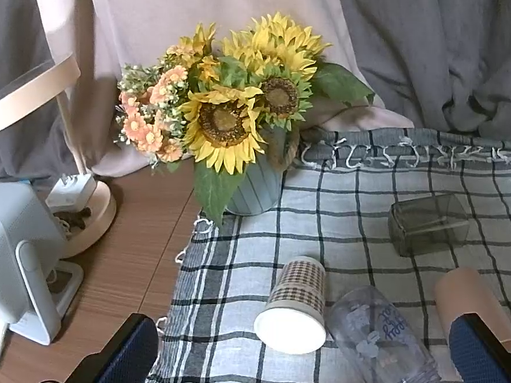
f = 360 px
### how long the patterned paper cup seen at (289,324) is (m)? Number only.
0.102

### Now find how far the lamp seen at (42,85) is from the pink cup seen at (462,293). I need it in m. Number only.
0.557

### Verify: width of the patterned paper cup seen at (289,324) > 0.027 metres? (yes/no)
Yes.

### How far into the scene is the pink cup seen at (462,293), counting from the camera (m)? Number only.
0.338

